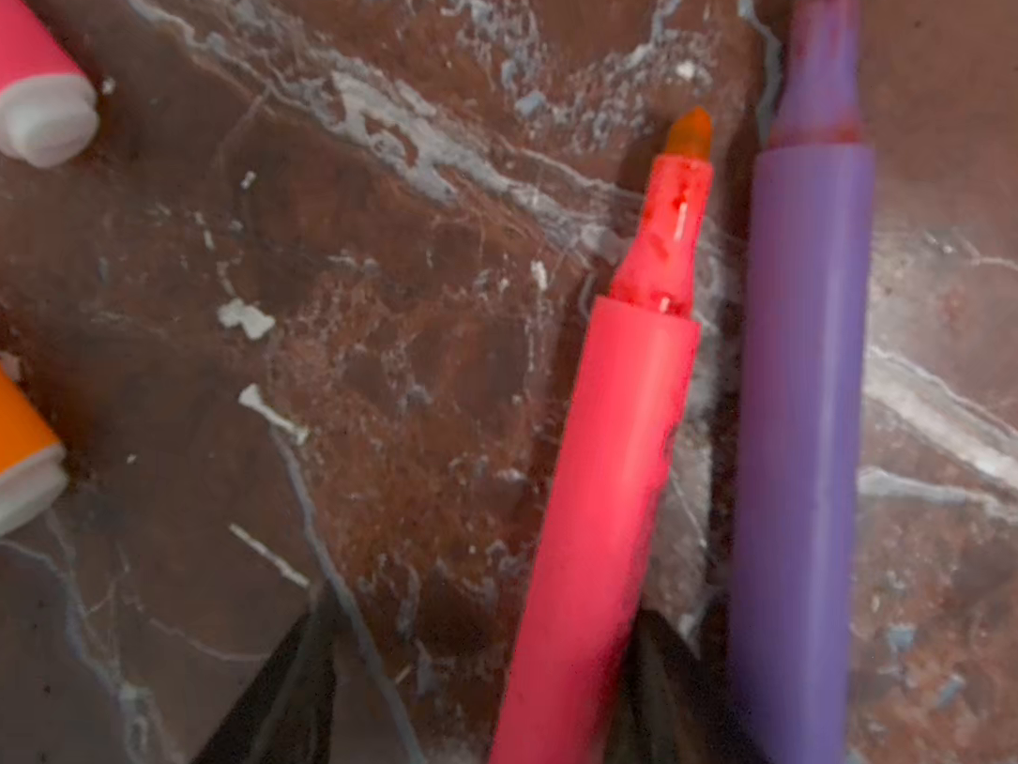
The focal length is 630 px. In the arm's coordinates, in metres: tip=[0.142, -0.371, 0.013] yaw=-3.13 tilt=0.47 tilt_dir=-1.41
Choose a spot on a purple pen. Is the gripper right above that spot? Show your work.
Purple pen: at (813, 172)
Spot straight below the gripper: (479, 633)
Gap right in the picture: about 0.044 m
Gap up in the picture: about 0.064 m
Picture right, in the arm's axes = (cos(yaw), sin(yaw)) = (cos(-3.13), sin(-3.13)) = (-1.000, -0.012)
Picture up, in the arm's axes = (-sin(yaw), cos(yaw)) = (0.012, -1.000)
Move = gap right * picture right + gap up * picture up = 0.044 * (-1.000, -0.012) + 0.064 * (0.012, -1.000) = (-0.043, -0.065) m
Target = tip + move = (0.142, -0.371) + (-0.043, -0.065) = (0.099, -0.436) m
Length of the move = sqrt((-0.043)^2 + (-0.065)^2) = 0.078 m
Lined up (within 0.02 m)? 0.078 >= 0.02, so no
